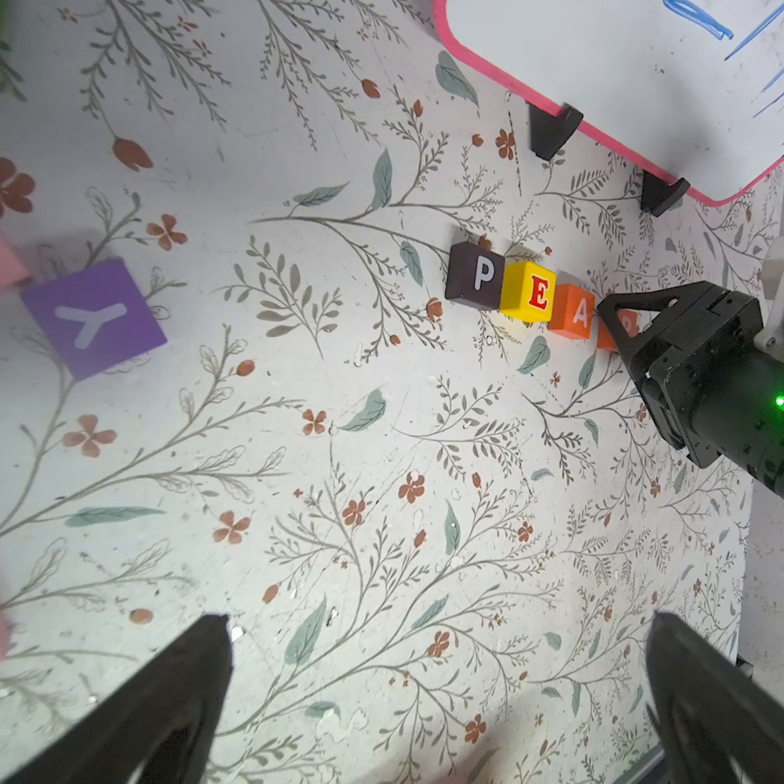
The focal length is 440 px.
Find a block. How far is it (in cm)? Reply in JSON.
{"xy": [576, 313], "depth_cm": 30.1}
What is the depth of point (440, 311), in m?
0.250
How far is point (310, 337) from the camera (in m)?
0.206
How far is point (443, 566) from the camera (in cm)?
26.8
